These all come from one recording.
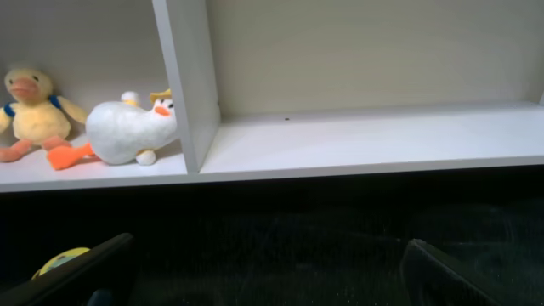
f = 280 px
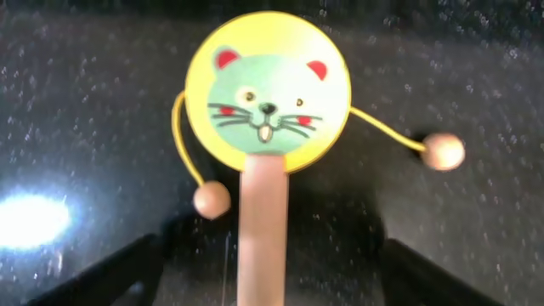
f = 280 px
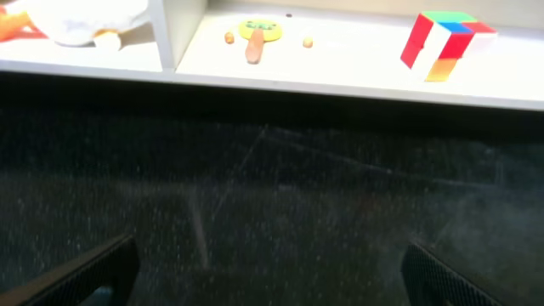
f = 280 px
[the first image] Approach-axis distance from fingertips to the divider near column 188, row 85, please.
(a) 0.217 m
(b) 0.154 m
(a)
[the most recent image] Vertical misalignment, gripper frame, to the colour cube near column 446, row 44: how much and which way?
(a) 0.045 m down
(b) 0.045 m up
(b)
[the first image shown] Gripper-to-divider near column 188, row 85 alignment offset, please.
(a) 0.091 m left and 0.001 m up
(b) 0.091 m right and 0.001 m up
(a)
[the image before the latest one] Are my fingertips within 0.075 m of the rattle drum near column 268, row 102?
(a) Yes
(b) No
(a)
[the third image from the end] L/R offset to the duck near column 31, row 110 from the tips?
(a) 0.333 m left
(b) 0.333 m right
(a)
